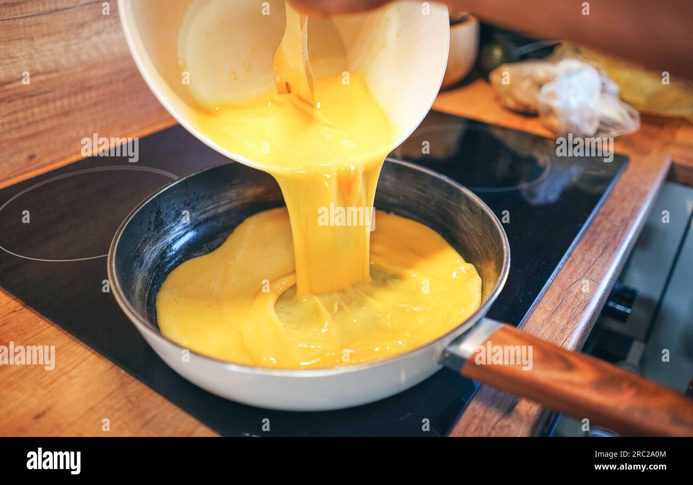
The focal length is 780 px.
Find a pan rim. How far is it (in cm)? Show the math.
Position in the image: (325, 371)
Edge pixels: (115, 298), (503, 284)
Apparent span = sqrt((503 - 115)^2 + (298 - 284)^2) = 388 px
Physical span ≈ 23.5 cm
Depth = focal length * physical span / apparent span = 780 * 23.5 / 388 = 47.2 cm
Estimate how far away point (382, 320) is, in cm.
58.1
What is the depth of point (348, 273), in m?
0.61
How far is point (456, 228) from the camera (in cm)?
64.2
